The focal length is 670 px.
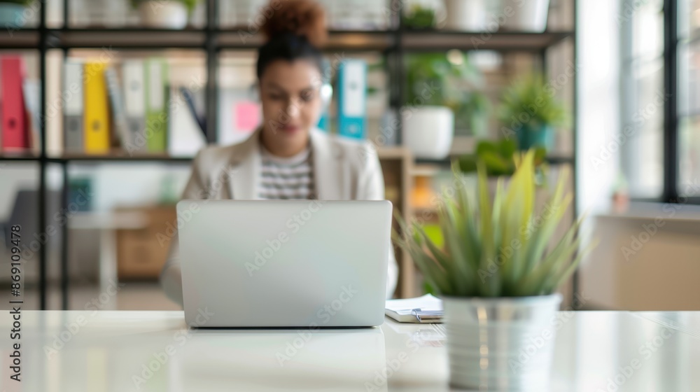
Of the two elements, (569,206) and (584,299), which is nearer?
(569,206)

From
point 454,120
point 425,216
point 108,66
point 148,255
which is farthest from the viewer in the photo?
point 148,255

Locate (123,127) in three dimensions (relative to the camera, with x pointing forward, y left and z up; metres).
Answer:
(2.56, 0.87, 0.26)

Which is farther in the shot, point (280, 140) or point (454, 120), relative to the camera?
point (454, 120)

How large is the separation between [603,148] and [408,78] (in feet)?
5.82

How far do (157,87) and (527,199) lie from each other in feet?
7.01

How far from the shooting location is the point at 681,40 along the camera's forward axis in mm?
3291

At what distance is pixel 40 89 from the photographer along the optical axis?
8.39ft

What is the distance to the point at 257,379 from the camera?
0.78 meters

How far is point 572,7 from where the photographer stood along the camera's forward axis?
2.66 metres

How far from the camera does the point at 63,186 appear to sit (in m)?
2.71

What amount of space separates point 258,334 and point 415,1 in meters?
2.03

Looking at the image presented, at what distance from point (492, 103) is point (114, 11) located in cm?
318

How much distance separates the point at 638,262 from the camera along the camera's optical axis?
126 inches

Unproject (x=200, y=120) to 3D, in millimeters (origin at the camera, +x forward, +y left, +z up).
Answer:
(2617, 586, 295)

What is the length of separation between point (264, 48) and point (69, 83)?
2.96 feet

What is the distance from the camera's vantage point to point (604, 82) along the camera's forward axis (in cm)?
403

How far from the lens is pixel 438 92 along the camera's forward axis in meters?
3.12

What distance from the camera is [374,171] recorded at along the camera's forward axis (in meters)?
2.04

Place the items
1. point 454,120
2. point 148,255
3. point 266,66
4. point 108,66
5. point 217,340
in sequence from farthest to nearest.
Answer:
point 148,255 > point 454,120 > point 108,66 > point 266,66 > point 217,340

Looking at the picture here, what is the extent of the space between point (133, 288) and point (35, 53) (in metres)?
3.57

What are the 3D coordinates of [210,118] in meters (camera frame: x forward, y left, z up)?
(2.61, 0.55, 0.30)

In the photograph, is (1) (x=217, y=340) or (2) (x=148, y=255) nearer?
(1) (x=217, y=340)
